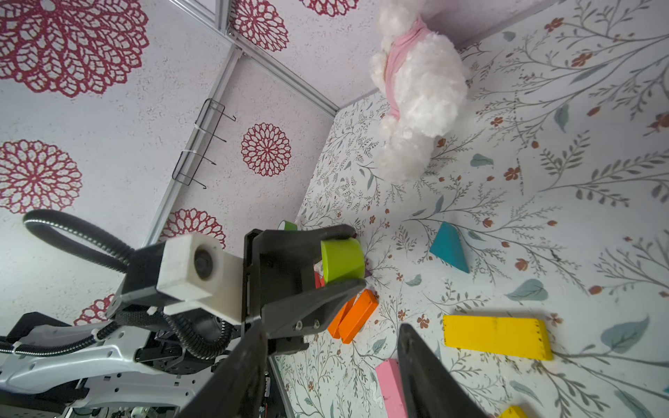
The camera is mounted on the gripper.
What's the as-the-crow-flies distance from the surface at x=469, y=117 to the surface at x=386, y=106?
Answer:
around 25.0 centimeters
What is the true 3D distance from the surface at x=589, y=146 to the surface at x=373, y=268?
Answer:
around 30.2 centimeters
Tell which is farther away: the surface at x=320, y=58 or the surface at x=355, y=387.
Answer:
the surface at x=320, y=58
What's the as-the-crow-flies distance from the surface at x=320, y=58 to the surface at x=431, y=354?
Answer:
around 74.1 centimeters
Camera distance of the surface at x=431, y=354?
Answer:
around 7.6 centimeters
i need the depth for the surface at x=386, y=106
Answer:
around 57.2 centimeters
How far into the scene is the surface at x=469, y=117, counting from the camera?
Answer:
around 35.6 centimeters
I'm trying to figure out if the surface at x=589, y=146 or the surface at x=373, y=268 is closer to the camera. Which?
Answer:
the surface at x=589, y=146
